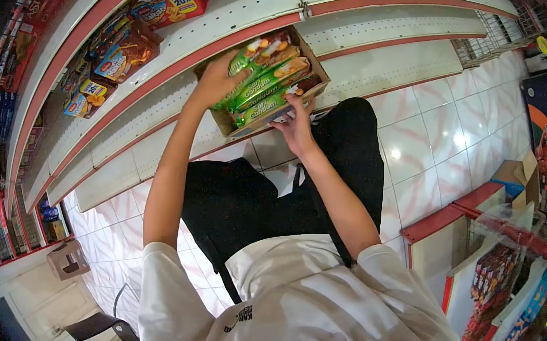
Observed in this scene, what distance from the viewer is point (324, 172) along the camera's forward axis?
40.3 cm

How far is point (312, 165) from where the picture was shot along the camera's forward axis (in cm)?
41.3

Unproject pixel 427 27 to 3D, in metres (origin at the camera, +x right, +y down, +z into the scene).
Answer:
(0.509, -0.472, 0.412)

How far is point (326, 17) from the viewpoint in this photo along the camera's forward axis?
17.89 inches

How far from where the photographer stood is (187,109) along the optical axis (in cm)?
31.9

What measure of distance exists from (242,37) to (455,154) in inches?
49.51

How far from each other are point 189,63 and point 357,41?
44.8 cm

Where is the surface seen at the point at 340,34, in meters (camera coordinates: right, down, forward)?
(0.184, -0.376, 0.459)

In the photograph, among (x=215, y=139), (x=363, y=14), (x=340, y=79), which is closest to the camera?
(x=363, y=14)

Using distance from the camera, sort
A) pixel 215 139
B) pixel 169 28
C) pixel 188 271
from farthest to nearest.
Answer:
pixel 188 271 → pixel 215 139 → pixel 169 28

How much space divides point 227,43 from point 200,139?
23.56 inches

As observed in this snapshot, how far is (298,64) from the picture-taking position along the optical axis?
43.2 centimetres

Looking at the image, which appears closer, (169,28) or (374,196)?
(169,28)

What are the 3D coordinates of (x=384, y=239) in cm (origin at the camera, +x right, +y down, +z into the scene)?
(60.6, 38.6, 97.0)

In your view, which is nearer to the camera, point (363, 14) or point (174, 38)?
point (174, 38)

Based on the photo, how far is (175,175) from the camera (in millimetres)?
313

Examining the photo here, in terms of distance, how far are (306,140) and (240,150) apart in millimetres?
623

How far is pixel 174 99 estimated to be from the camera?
540 millimetres

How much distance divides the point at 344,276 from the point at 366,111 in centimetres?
39.1

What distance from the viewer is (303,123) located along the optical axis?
39.6 cm

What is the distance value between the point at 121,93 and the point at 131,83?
0.125ft

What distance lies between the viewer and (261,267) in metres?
0.438

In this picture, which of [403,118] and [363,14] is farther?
[403,118]
